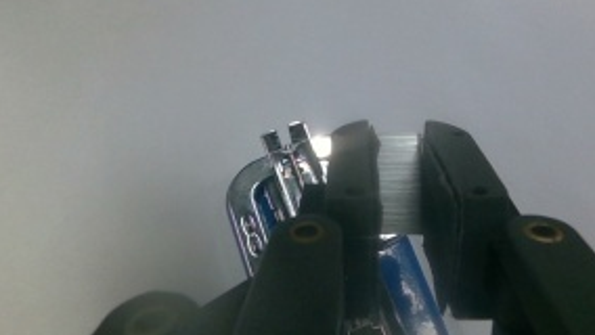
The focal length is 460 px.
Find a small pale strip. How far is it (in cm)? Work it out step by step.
Location: (397, 181)
Endpoints: (399, 135), (399, 233)
Size in pixels = 233 − 135 = 98 px
Physical size ≈ 2.4 cm
Depth = focal length × physical size ÷ size in pixels = 460 × 2.4 ÷ 98 = 11.3 cm
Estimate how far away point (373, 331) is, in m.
0.128
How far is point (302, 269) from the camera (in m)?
0.063
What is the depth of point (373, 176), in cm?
8.3
